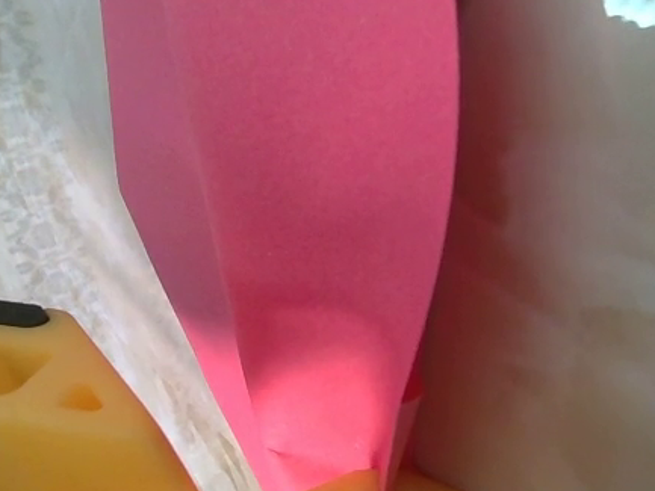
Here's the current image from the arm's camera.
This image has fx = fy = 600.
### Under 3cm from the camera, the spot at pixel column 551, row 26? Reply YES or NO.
NO

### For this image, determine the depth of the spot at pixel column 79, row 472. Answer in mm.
77mm

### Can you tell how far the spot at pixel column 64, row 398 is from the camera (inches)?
3.3in

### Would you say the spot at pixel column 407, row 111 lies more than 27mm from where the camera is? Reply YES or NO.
YES

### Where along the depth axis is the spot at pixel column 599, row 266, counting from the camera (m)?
0.051m

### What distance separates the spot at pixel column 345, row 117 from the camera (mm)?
72mm

